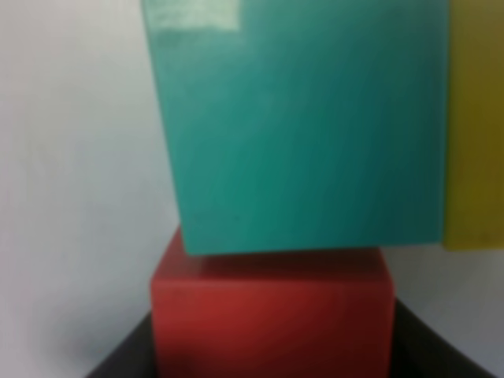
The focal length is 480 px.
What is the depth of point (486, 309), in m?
0.121
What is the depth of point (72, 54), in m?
0.101
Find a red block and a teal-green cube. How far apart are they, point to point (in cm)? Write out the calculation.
Red block: at (296, 314), depth ≈ 8.5 cm
Teal-green cube: at (303, 106), depth ≈ 6.6 cm
Offset in the image plane ≈ 3.4 cm
Depth offset = 8.5 - 6.6 = 1.9 cm
Distance = √(offset in the image plane² + depth offset²) = √(3.4² + 1.9²) = 3.9 cm
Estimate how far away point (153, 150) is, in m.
0.107
